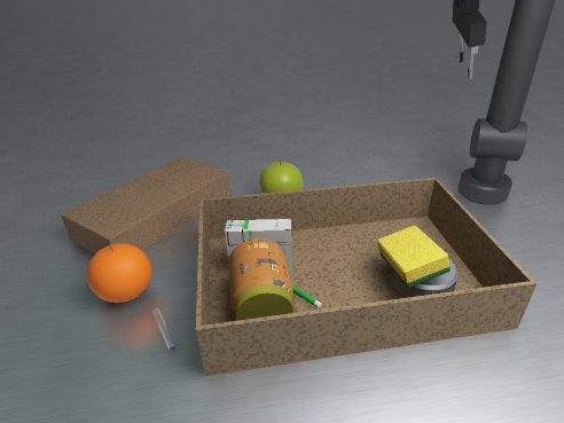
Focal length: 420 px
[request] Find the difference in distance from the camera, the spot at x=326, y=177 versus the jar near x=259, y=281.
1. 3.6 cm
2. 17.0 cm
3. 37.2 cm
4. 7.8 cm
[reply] 3
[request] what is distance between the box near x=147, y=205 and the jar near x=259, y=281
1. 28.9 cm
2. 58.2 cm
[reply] 1
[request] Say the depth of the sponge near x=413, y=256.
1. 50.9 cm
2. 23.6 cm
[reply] 1
